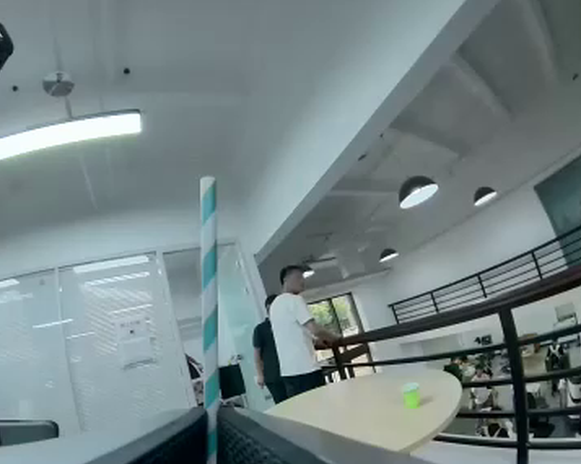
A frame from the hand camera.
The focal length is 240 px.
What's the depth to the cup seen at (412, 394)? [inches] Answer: 30.4 in or so.
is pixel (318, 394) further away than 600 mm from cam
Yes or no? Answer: yes
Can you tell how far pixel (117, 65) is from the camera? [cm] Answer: Roughly 159.5 cm from the viewpoint.
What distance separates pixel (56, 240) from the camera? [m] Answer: Looks like 1.798 m.
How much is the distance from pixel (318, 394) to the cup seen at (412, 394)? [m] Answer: Estimated: 0.666 m.
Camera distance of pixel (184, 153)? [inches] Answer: Roughly 108.4 in.
